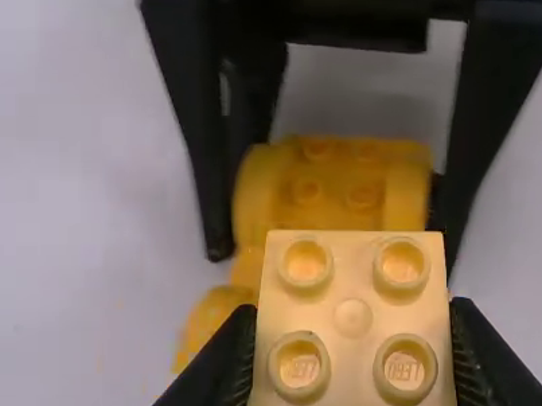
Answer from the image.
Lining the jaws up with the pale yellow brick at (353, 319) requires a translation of 0.0 centimetres left and 0.4 centimetres up.
